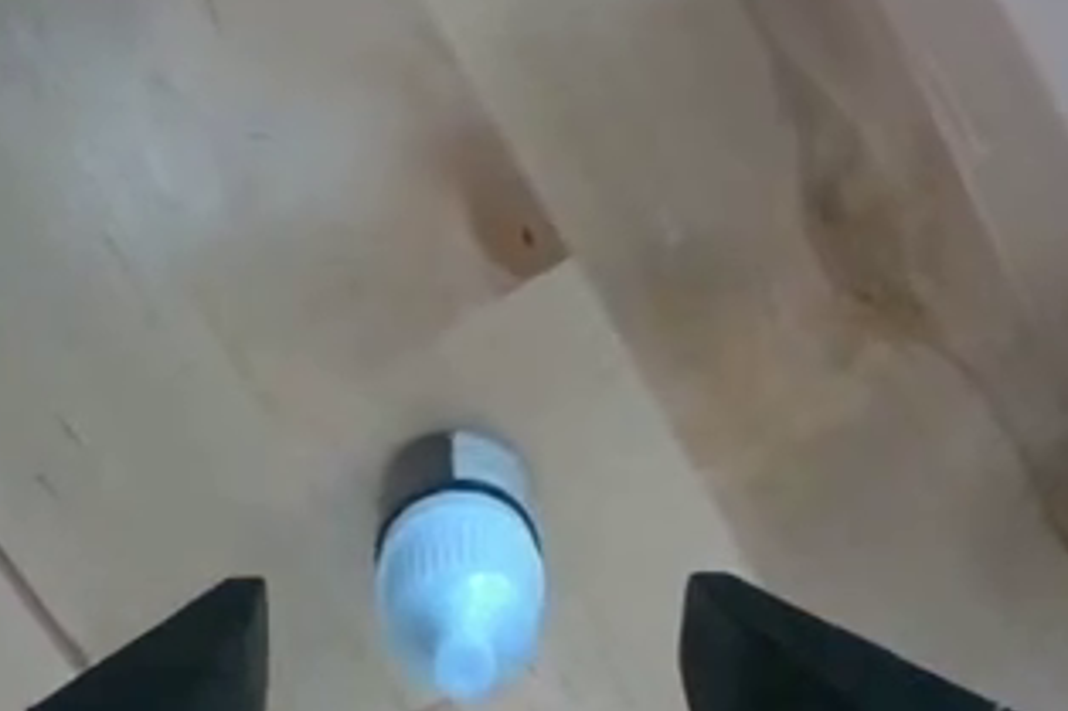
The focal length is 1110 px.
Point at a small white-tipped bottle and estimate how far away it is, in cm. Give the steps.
Pixel: (457, 573)
Edge pixels: (379, 566), (542, 566)
Size in pixels = 542 - 379 = 163 px
Physical size ≈ 1.6 cm
Distance = focal length · physical size / size in pixels = 1110 · 1.6 / 163 = 10.9 cm
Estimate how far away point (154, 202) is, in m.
0.137
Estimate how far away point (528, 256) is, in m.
0.136
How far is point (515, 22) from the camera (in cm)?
12.9
